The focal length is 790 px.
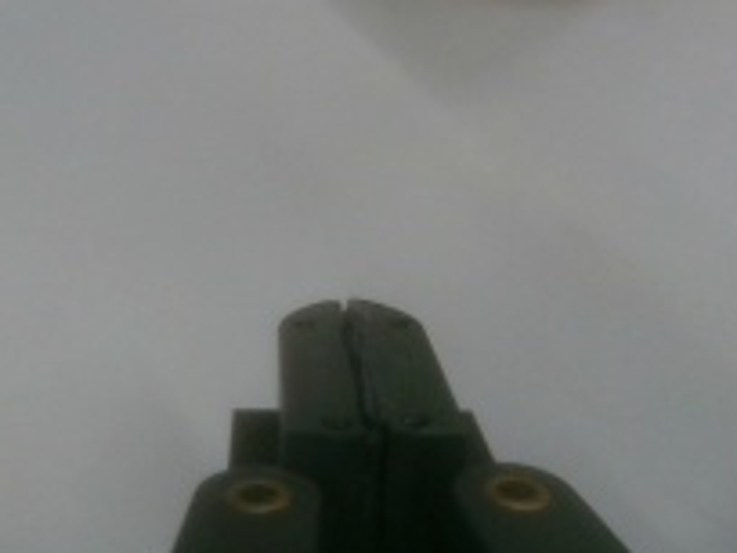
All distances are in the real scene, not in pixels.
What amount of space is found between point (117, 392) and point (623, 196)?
0.13 m

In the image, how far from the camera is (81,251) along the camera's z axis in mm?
169

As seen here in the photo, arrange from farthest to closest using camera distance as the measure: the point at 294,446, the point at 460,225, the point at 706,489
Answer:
1. the point at 460,225
2. the point at 706,489
3. the point at 294,446

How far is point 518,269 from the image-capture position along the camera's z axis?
0.608ft

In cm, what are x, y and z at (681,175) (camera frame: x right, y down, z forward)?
(7.6, -2.5, 20.6)

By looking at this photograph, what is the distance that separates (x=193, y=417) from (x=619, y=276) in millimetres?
102

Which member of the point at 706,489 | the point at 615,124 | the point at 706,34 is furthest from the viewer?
the point at 706,34

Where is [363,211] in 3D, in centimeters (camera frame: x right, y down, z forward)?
(-0.2, -1.5, 18.6)

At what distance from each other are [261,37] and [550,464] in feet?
0.42

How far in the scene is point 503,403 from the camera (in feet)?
0.55

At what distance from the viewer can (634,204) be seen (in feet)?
0.65

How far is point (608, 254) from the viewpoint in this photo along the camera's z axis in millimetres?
191

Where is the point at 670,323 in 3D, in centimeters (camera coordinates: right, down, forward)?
(6.7, 1.1, 18.5)

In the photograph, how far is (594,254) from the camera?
0.19 metres

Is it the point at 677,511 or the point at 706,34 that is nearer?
the point at 677,511

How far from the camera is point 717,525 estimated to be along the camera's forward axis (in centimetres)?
16.4

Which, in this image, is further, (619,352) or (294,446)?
(619,352)

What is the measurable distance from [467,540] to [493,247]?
0.400 feet

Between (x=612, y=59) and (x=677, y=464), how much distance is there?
0.359ft

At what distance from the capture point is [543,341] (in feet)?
0.58

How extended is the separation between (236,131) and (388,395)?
0.12 metres

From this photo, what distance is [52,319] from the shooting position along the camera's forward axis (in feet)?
0.53
